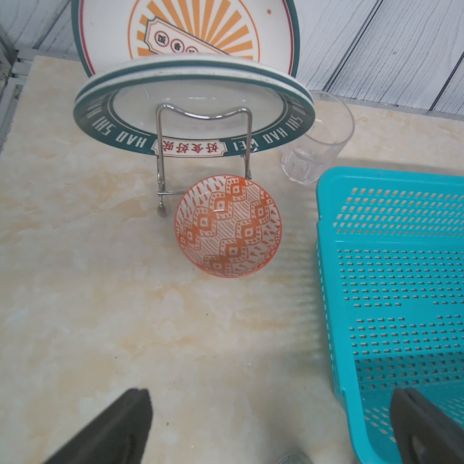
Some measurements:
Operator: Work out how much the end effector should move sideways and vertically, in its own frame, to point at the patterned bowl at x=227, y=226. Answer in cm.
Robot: left 4.5cm; down 4.0cm
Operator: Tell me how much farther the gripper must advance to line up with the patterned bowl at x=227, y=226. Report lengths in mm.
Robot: 244mm
